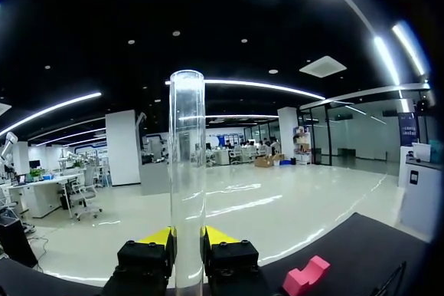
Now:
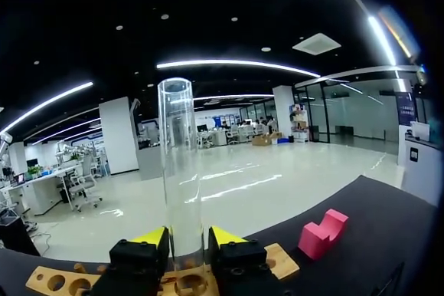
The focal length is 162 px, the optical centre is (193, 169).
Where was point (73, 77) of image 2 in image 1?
[82, 85]
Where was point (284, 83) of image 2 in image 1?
[289, 105]
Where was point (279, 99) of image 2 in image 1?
[284, 120]
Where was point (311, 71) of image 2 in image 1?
[317, 93]
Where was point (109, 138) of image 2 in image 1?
[113, 149]
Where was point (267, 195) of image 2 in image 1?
[266, 218]
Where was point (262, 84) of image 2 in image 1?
[267, 105]
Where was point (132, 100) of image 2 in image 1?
[138, 114]
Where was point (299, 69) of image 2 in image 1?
[305, 91]
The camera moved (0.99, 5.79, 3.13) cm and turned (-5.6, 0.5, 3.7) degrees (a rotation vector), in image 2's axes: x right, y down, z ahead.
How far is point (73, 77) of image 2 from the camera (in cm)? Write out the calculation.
Match in image 1: (82, 85)
Lens distortion: too large to triangulate
Depth by eye ~ 249.8 cm
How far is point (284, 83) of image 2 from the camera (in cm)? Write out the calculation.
Match in image 1: (289, 105)
Lens distortion: too large to triangulate
Depth by eye ~ 494.9 cm
